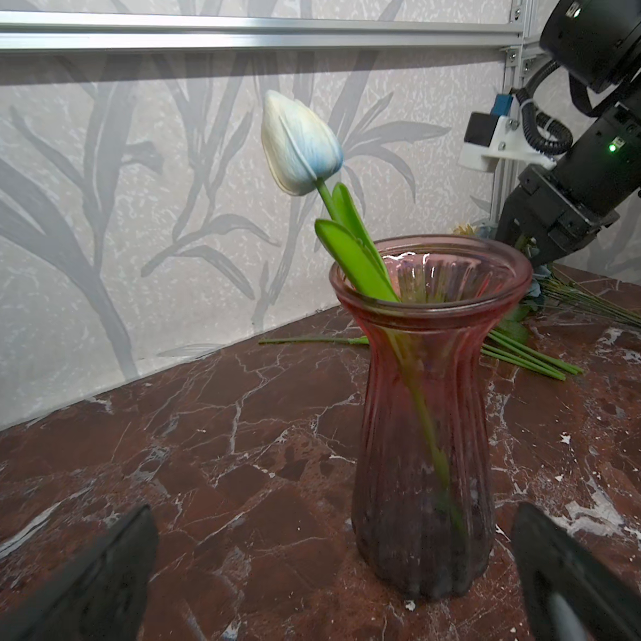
- Pick true or false: in the wrist camera view, the gripper is to the right of the vase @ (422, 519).
1: false
2: true
- 1
- Would turning the camera to the right make the vase drift toward the edge of the frame?
1: no
2: yes
- 1
